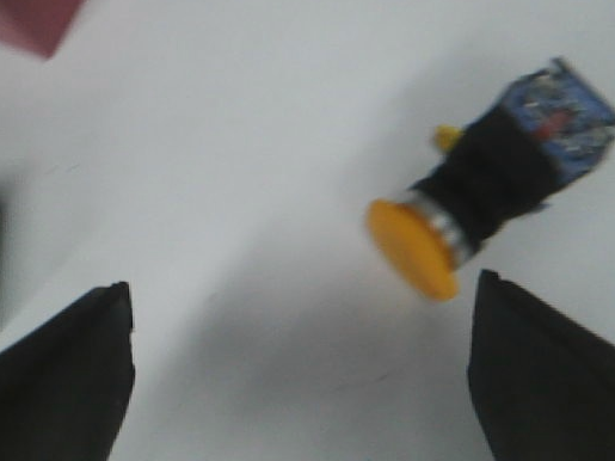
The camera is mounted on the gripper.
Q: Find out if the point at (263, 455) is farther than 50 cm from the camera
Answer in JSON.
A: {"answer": false}
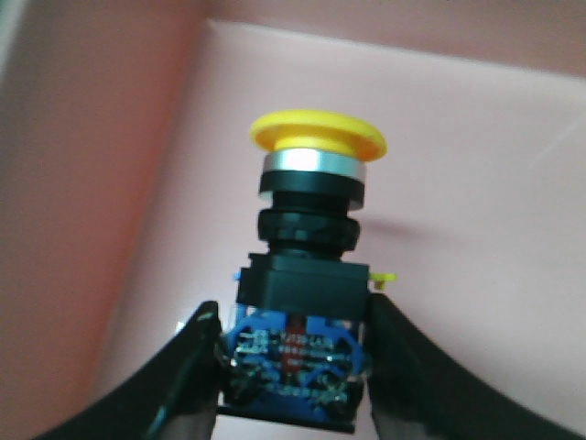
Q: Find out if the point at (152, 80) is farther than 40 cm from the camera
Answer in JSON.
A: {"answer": false}
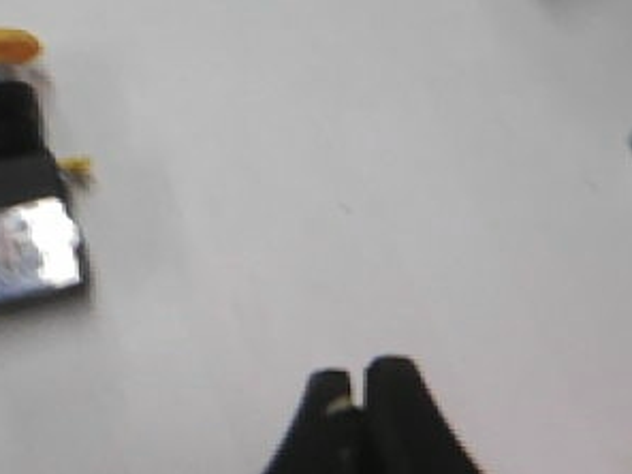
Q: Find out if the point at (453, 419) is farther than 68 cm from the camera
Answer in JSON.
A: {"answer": false}
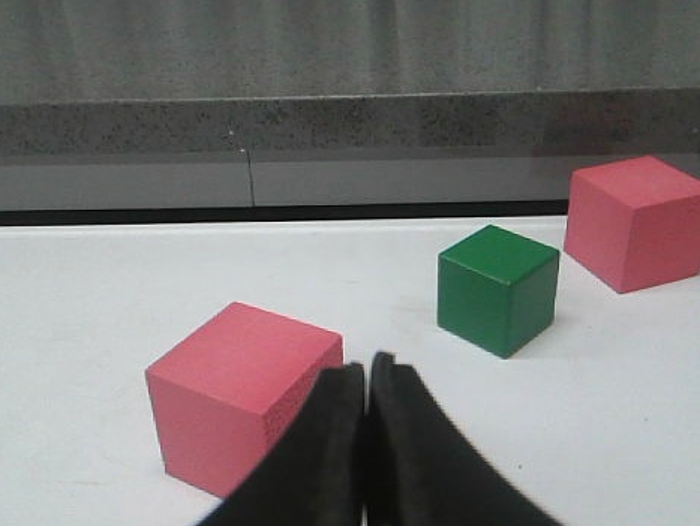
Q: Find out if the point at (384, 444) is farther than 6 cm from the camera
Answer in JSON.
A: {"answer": true}
